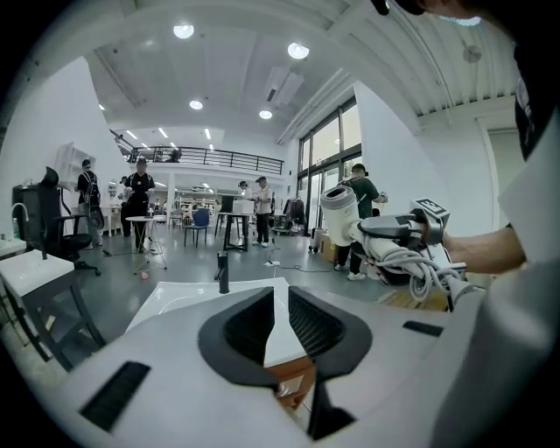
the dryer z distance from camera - 23 cm
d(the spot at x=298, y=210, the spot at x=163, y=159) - 655 cm
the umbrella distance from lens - not in this picture
